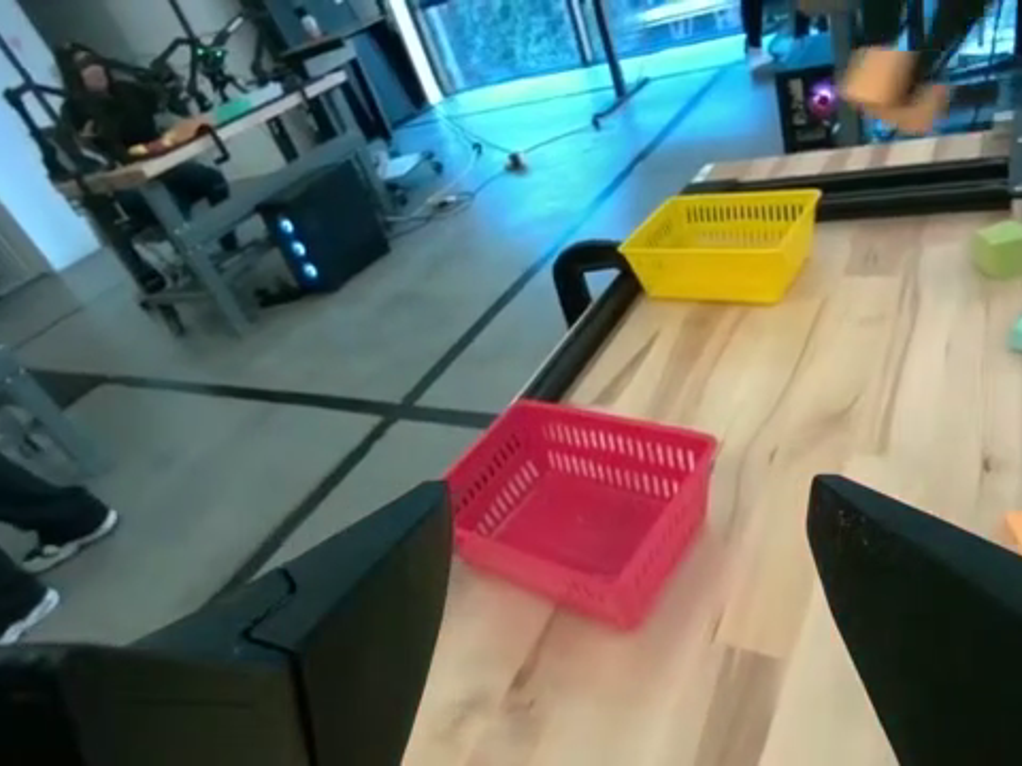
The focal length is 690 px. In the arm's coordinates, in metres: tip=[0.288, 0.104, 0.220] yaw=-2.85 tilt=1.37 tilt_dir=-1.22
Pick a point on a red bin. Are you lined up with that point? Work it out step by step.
Red bin: at (584, 507)
Where the gripper would land if lowered vertically: below the picture
Gap right in the picture ~ -0.060 m
Gap up in the picture ~ 0.263 m
Picture right, in the arm's axes = (cos(yaw), sin(yaw)) = (cos(-2.85), sin(-2.85)) = (-0.958, -0.287)
Picture up, in the arm's axes = (-sin(yaw), cos(yaw)) = (0.287, -0.958)
Move = gap right * picture right + gap up * picture up = -0.060 * (-0.958, -0.287) + 0.263 * (0.287, -0.958) = (0.133, -0.235) m
Goal = tip + move = (0.288, 0.104) + (0.133, -0.235) = (0.421, -0.131) m
Distance to move = sqrt(0.133**2 + (-0.235)**2) = 0.270 m
Lined up (within 0.02 m)? 0.270 >= 0.02, so no
